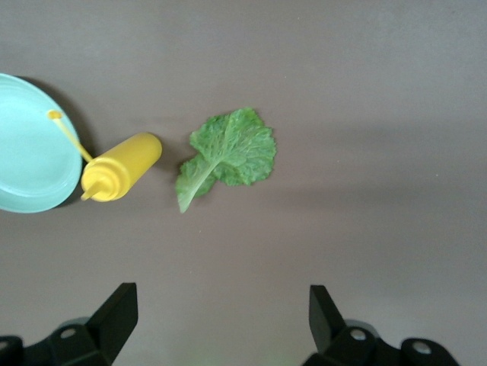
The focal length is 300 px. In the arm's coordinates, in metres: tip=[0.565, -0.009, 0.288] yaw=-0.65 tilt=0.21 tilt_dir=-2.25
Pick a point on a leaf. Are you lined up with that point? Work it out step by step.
Leaf: at (233, 142)
Going straight down, the gripper lands at: (236, 166)
Offset right in the image ≈ -0.003 m
Offset up in the image ≈ 0.033 m
Image right, in the arm's axes = (cos(yaw), sin(yaw)) = (cos(-0.65), sin(-0.65)) = (0.796, -0.605)
Image up, in the arm's axes = (-sin(yaw), cos(yaw)) = (0.605, 0.796)
Move = offset right * image right + offset up * image up = -0.003 * (0.796, -0.605) + 0.033 * (0.605, 0.796) = (0.018, 0.028) m
Target = tip + move = (0.565, -0.009) + (0.018, 0.028) = (0.583, 0.019) m
Length of the move = sqrt(0.018^2 + 0.028^2) = 0.033 m
Lined up (within 0.02 m)? 0.033 >= 0.02, so no
